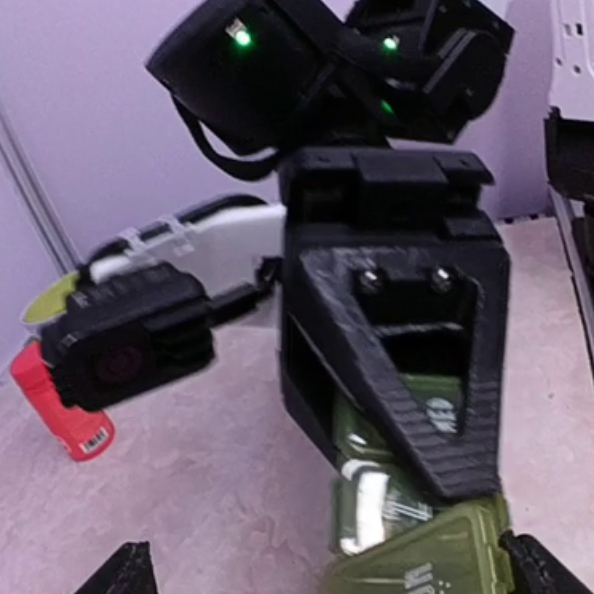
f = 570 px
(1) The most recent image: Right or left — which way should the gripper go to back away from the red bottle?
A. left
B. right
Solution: B. right
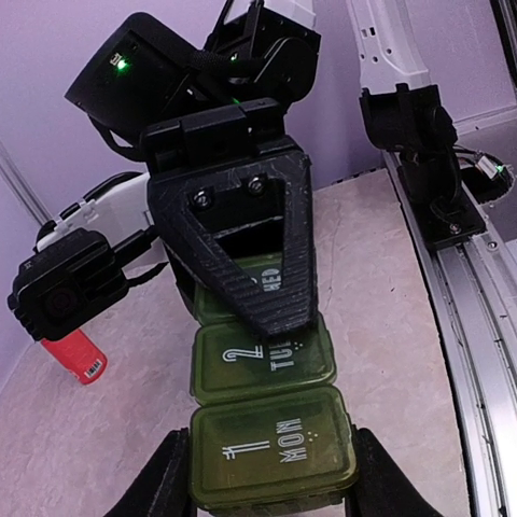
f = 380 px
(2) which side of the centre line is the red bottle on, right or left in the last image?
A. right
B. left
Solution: B. left
